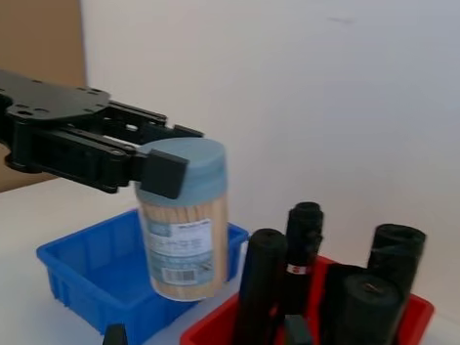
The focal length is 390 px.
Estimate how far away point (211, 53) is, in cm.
63.4
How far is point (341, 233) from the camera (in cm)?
57.9
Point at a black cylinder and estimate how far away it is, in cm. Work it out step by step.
Pixel: (264, 265)
Edges: (238, 298), (272, 305)
Size in pixels = √((272 - 238)² + (305 - 298)²) = 35 px
Physical size ≈ 3.3 cm
Distance from the camera = focal length × physical size / size in pixels = 390 × 3.3 / 35 = 36.8 cm
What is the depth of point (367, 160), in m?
0.518
